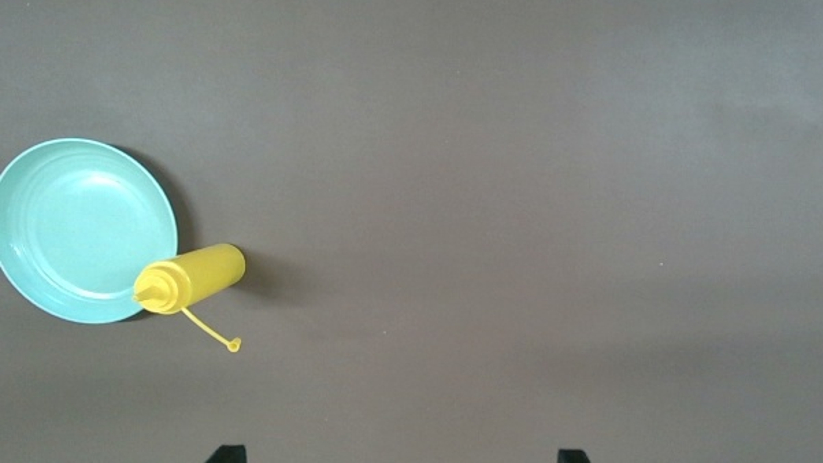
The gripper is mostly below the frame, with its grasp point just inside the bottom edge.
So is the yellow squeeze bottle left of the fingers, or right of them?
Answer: Left.
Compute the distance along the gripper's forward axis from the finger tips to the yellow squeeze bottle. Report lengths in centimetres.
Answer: 28.9 cm.
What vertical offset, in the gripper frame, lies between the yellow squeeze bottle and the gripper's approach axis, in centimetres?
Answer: 1.4 cm up.
